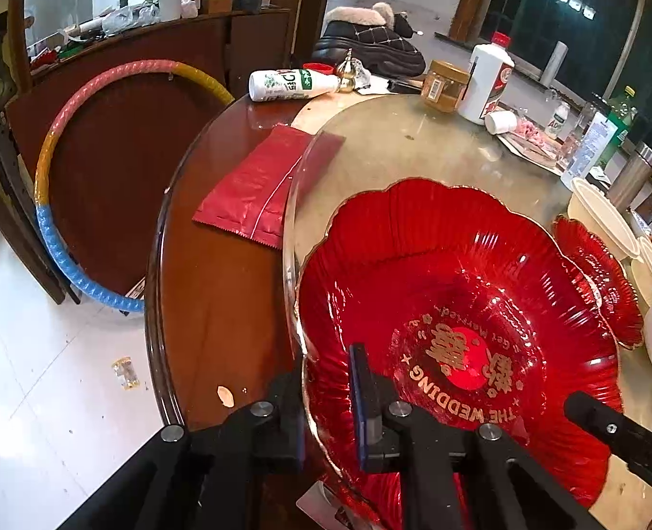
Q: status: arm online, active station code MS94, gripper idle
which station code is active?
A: MS94
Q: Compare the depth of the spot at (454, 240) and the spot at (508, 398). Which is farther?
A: spot at (454, 240)
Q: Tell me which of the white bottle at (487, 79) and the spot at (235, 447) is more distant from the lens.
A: white bottle at (487, 79)
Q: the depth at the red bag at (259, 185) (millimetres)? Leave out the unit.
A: 244
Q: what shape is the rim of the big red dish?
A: It's roughly round with a wavy, scalloped edge.
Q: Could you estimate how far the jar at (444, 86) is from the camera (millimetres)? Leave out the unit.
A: 394
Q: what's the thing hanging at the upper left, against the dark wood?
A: a multicolored hoop
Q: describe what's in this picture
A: A robot gripper reaches over a cluttered wooden table with a large red wedding dish on a glass top, a red packet, bottles and bowls, and a colorful hoop off to the left.
